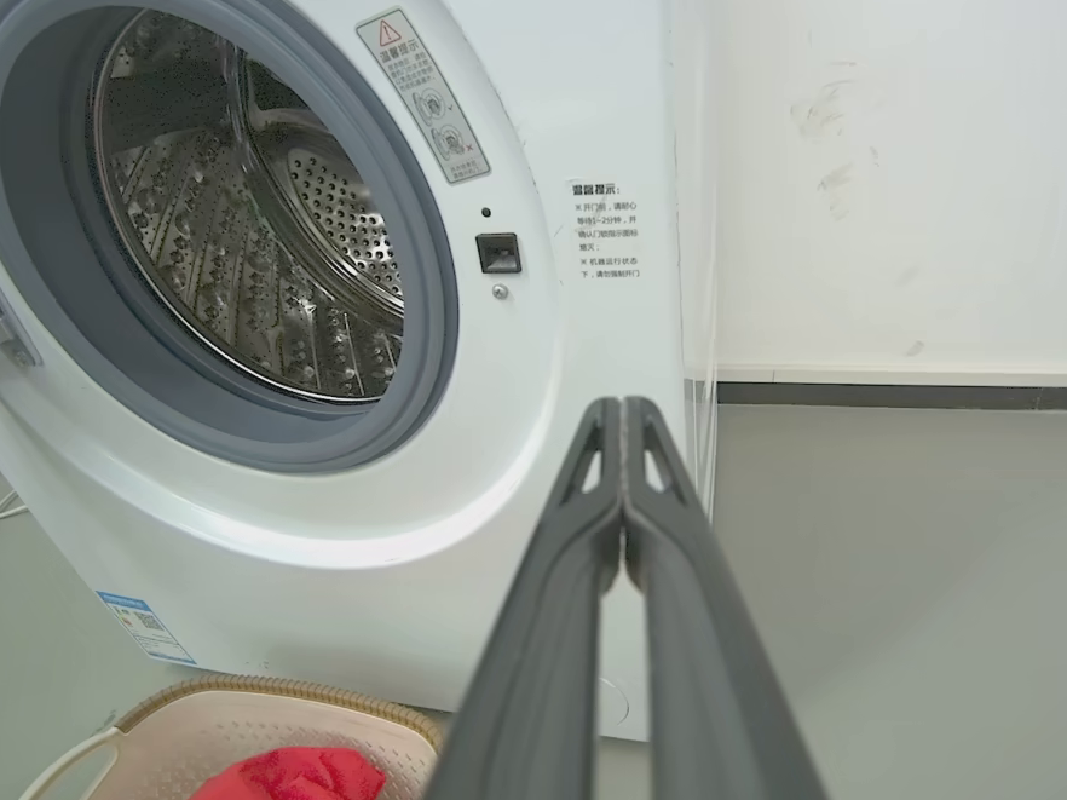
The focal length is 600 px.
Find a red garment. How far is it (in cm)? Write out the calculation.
Location: (303, 784)
Opposite edges: (202, 785), (382, 785)
Apparent span = 382 - 202 = 180 px
Actual span ≈ 13.7 cm
Distance = focal length · actual span / apparent span = 600 · 13.7 / 180 = 45.7 cm
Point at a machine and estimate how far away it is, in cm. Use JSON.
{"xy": [286, 191], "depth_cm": 77.3}
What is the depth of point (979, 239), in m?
0.827
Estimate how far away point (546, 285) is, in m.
0.327
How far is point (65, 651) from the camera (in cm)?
70.3
